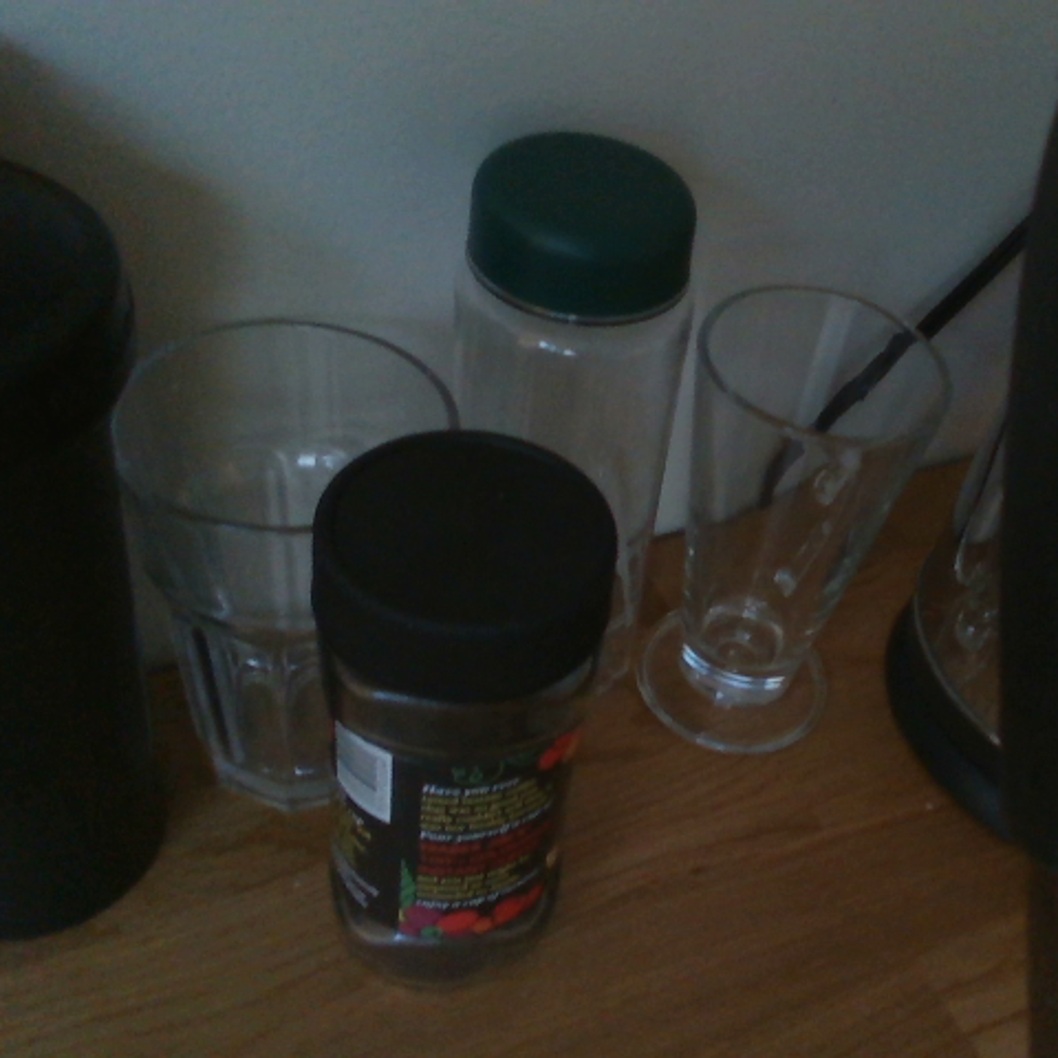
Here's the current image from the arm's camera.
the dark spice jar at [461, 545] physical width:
5.5 cm
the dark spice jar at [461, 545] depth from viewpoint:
28.8 cm
